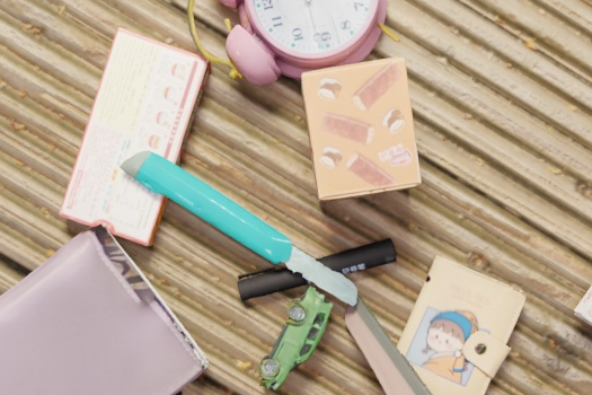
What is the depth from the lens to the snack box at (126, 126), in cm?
82.9
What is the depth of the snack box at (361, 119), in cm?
79.5
